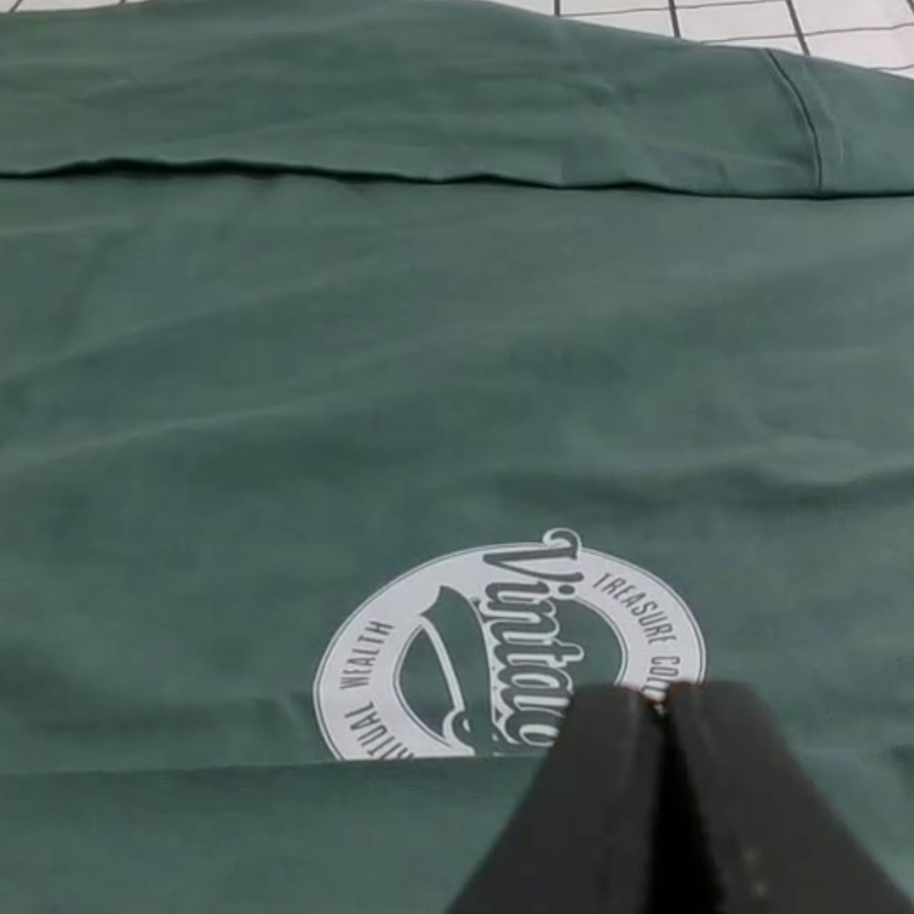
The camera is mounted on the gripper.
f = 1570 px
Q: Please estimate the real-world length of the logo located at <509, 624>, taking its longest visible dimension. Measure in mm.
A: Around 79 millimetres long.
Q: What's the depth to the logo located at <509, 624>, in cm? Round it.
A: I'd estimate 33 centimetres.
